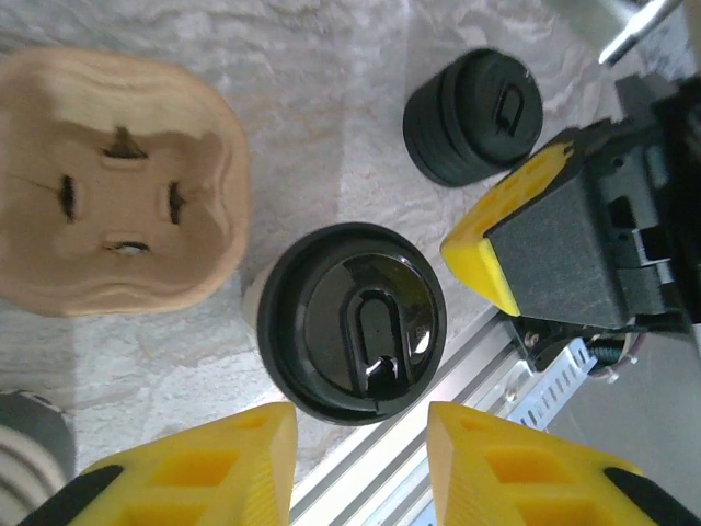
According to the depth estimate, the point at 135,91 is 182mm from the camera.
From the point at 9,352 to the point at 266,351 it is 162mm.
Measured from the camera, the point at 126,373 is 246mm away.
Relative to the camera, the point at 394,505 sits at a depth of 320mm.
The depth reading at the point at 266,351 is 158mm.
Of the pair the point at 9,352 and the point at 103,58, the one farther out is the point at 9,352.
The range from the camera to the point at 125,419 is 244mm.
